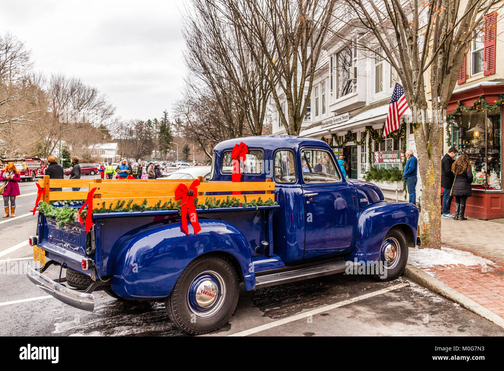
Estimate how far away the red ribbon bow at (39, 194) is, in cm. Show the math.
Edge pixels: (39, 184), (32, 215)
Real size ≈ 36.6 cm
Size in pixels = √((39 - 32)² + (215 - 184)²) = 32 px
Focal length ≈ 390 px
Depth = focal length × real size / size in pixels = 390 × 36.6 / 32 = 446.1 cm
